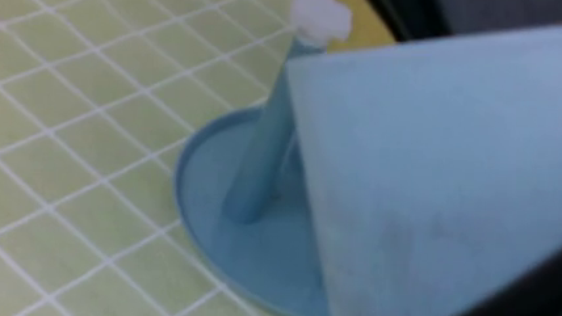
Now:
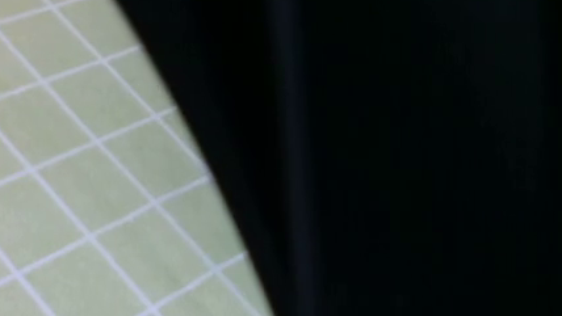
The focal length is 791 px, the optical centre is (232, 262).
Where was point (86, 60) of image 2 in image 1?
[32, 133]
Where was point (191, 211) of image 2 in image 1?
[143, 267]
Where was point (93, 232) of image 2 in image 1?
[52, 294]
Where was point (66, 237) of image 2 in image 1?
[25, 301]
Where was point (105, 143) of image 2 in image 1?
[57, 209]
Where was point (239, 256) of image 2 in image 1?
[193, 306]
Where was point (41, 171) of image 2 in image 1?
out of view
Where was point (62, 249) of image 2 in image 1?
[22, 312]
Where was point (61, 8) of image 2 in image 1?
[4, 86]
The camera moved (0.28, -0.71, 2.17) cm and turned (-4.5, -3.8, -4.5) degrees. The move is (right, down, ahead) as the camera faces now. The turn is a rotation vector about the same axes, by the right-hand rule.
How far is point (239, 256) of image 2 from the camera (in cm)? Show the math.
Match in image 1: (193, 306)
Lens distortion: small
With the camera's turn undone = (193, 306) rotated by (4.5, 3.8, 4.5) degrees = (245, 243)
Parallax in y = 243 - 256 = -13 px
Pixels from centre = 243 - 262 = -19 px
Depth = (focal length * move down - pixels from centre * move ahead) / parallax = (791 * (-0.71) - (-19) * 2.17) / (-13) = (-561.61 - (-41.23)) / (-13) = -520.38 / (-13) = 40.0 cm
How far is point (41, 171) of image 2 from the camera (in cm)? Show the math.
Match in image 1: out of view, so can't triangulate
Depth by eye: about 40.2 cm
